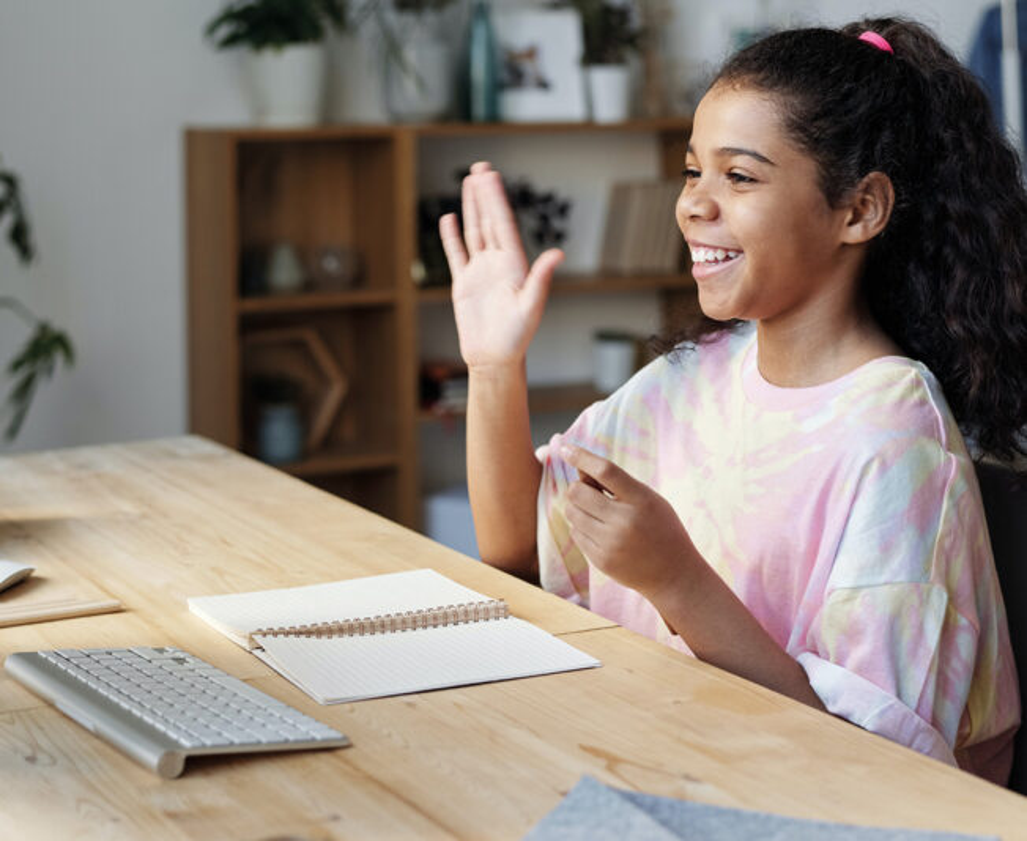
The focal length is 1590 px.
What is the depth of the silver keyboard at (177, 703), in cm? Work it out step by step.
Opposite edges: (5, 663), (348, 744)
Actual size ≈ 26.2 cm
Size in the image = sqrt((348 - 5)^2 + (744 - 663)^2) = 352 px
Depth = focal length * actual size / size in the image = 1590 * 26.2 / 352 = 118.3 cm
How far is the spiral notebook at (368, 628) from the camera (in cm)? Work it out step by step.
Opposite edges: (188, 600), (598, 664)
Actual size ≈ 36.4 cm
Size in the image = sqrt((598 - 188)^2 + (664 - 600)^2) = 415 px
Depth = focal length * actual size / size in the image = 1590 * 36.4 / 415 = 139.5 cm
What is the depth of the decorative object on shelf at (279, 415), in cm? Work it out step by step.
Opposite edges: (273, 375), (281, 466)
Actual size ≈ 22.4 cm
Size in the image = sqrt((281 - 273)^2 + (466 - 375)^2) = 91 px
Depth = focal length * actual size / size in the image = 1590 * 22.4 / 91 = 391.4 cm
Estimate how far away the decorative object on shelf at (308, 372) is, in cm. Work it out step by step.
Opposite edges: (244, 333), (328, 435)
Actual size ≈ 33.9 cm
Size in the image = sqrt((328 - 244)^2 + (435 - 333)^2) = 132 px
Depth = focal length * actual size / size in the image = 1590 * 33.9 / 132 = 408.3 cm
